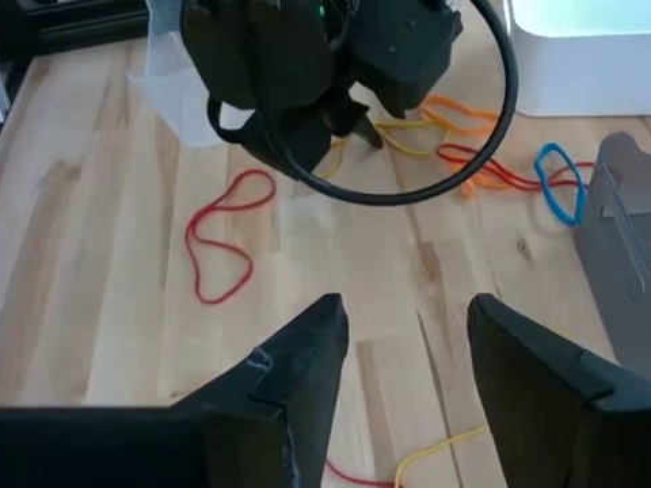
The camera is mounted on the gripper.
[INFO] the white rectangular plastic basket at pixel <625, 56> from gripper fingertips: 311 mm
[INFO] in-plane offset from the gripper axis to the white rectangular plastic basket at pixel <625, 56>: right by 173 mm, up by 69 mm
